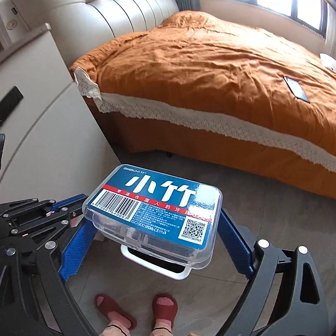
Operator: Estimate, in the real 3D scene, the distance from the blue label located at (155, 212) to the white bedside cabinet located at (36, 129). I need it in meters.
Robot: Around 0.316 meters.
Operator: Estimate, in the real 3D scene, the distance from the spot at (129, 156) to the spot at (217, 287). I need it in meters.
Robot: Around 0.860 meters.
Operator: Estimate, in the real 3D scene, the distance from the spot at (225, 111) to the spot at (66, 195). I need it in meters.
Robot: Around 0.520 meters.
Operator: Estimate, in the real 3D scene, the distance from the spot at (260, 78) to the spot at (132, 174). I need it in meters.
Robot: Around 0.552 meters.
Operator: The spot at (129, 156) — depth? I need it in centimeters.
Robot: Around 93.4 centimeters.
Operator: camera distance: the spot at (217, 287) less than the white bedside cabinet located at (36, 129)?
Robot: No.
